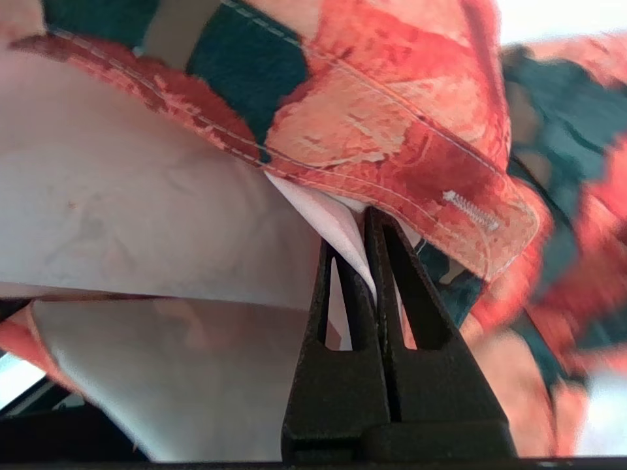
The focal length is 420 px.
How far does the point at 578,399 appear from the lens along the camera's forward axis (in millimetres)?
175

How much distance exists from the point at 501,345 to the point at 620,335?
4.9 cm

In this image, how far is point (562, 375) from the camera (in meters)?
0.180

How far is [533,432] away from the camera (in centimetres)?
18.3

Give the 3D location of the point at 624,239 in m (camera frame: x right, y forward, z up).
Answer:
(0.134, 0.173, -0.002)

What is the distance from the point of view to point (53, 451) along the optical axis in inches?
14.30

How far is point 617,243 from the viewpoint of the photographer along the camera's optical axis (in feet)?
0.571

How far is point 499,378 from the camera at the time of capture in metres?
0.194

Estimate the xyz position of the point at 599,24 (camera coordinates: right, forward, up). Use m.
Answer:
(0.115, 0.162, 0.085)

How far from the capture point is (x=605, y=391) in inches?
6.72

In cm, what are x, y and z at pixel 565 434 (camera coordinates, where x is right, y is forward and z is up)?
(11.0, 17.6, -8.7)

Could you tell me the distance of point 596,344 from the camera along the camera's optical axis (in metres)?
0.175

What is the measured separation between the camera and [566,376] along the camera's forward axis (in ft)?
0.588
